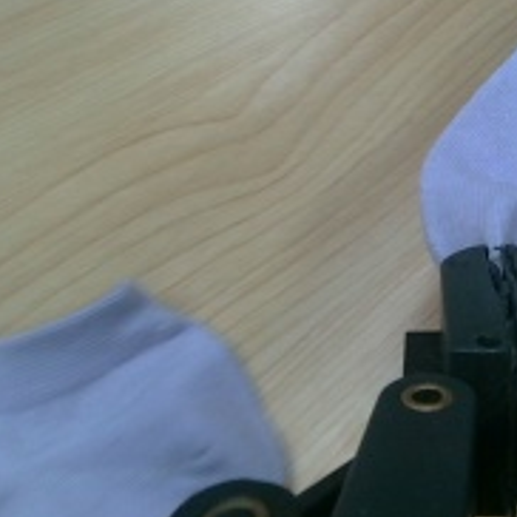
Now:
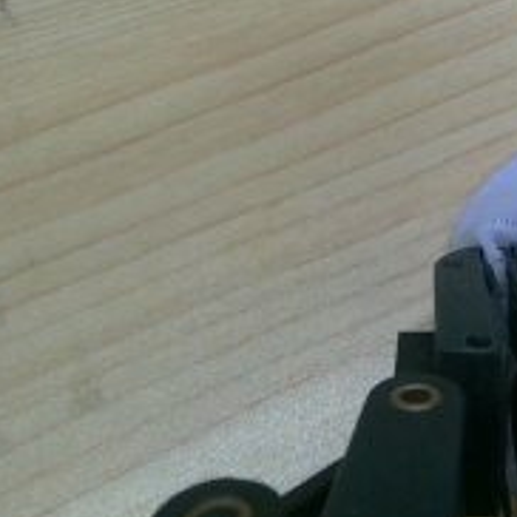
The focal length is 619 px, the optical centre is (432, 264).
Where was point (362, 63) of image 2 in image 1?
out of view
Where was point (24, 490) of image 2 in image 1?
out of view
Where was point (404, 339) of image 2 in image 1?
on the gripper
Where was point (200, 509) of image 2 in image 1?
on the gripper
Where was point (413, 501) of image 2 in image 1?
on the gripper
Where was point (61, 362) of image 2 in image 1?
out of view
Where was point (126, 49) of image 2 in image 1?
out of view
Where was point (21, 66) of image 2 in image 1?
out of view
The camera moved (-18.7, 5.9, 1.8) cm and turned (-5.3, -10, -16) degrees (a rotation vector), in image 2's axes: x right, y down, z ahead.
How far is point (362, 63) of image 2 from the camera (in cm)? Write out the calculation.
Match in image 1: out of view, so can't triangulate
Depth ≈ 13.9 cm
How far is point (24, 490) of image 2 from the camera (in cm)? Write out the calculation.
Match in image 1: out of view, so can't triangulate
Depth ≈ 10.4 cm
